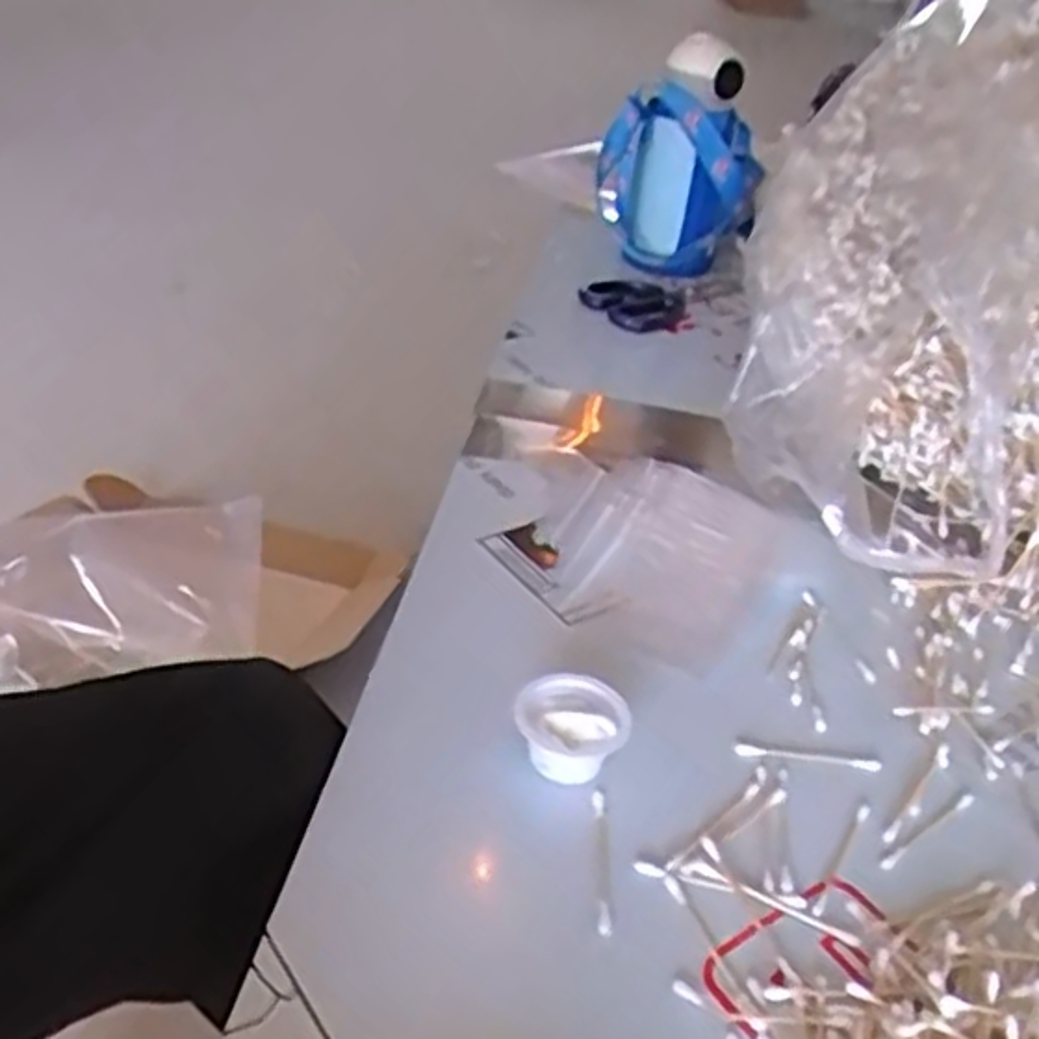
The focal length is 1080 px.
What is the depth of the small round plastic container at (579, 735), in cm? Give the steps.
Edges: (514, 721), (631, 721)
Physical size: about 5.7 cm
Size in the image = 631 - 514 = 117 px
Distance from the camera = focal length * physical size / size in the image = 1080 * 5.7 / 117 = 52.6 cm
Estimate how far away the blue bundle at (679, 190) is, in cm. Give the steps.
Edges: (676, 80), (676, 277)
Physical size: about 19.4 cm
Size in the image = 277 - 80 = 197 px
Distance from the camera = focal length * physical size / size in the image = 1080 * 19.4 / 197 = 106.4 cm
